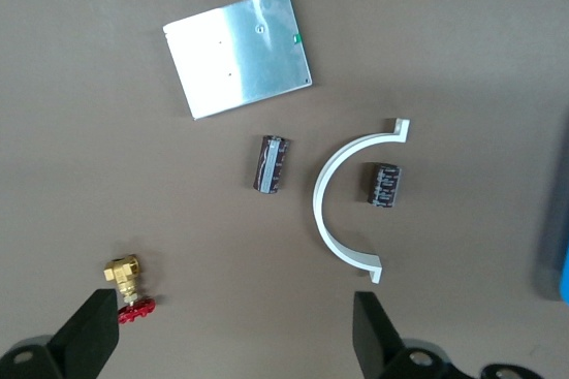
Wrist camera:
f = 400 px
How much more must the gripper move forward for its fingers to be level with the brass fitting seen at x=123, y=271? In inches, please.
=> around 12.4 in
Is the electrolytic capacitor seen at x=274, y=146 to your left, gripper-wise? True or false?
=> false
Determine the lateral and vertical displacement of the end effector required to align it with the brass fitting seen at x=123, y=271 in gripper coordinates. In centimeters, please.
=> 15.7 cm left and 9.9 cm down
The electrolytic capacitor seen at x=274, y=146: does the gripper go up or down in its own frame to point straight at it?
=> up
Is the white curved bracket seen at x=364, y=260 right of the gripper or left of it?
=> right
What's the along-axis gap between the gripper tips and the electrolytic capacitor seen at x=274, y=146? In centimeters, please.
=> around 28.2 cm
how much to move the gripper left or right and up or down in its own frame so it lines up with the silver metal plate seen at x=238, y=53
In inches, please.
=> 0.5 in left and 5.9 in up
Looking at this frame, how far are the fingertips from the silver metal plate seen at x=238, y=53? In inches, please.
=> around 11.7 in
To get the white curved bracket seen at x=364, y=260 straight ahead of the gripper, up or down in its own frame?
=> down
